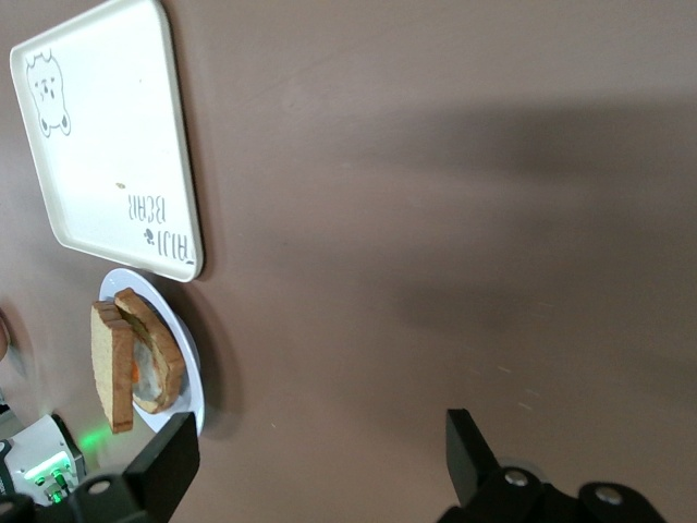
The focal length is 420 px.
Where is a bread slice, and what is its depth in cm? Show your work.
Location: (112, 332)
Edge pixels: (111, 302), (115, 433)
Apparent span = √((115 - 111)² + (433 - 302)²) = 131 px
True span ≈ 13.8 cm
Depth = focal length · true span / apparent span = 420 · 13.8 / 131 = 44.2 cm
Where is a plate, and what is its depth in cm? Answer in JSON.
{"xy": [190, 402], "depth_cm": 47.9}
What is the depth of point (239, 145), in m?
0.343
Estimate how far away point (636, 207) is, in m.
0.190
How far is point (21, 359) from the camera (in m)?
1.091
